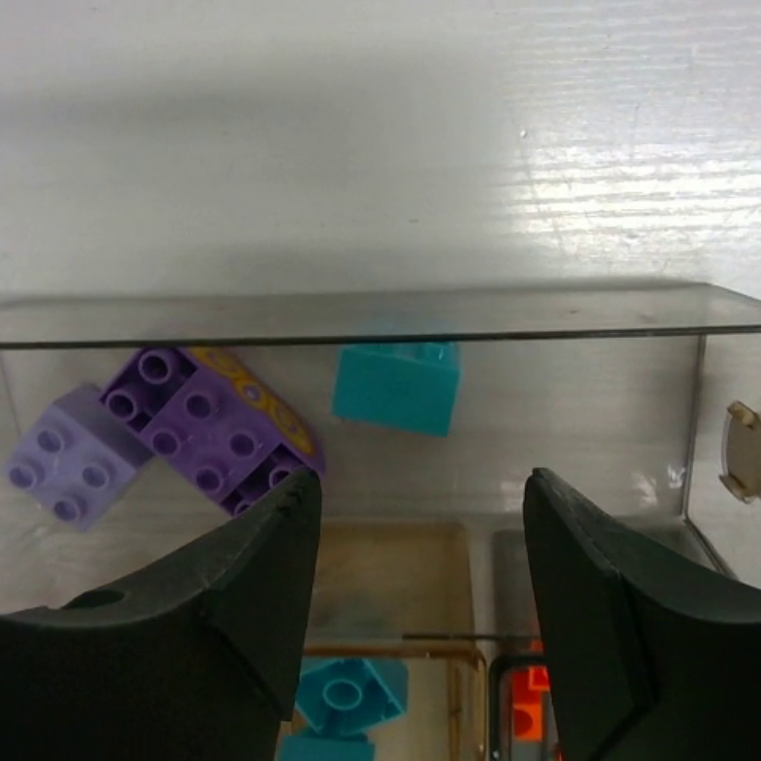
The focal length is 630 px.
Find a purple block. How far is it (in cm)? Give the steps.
Location: (75, 460)
Edges: (36, 420), (120, 493)
Span in pixels = sqrt((120 - 36)^2 + (493 - 420)^2) = 111 px
Real span ≈ 3.2 cm
Depth = focal length * real span / span in pixels = 630 * 3.2 / 111 = 18.2 cm
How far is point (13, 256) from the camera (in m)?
0.187
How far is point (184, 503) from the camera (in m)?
0.209
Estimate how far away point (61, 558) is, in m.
0.219
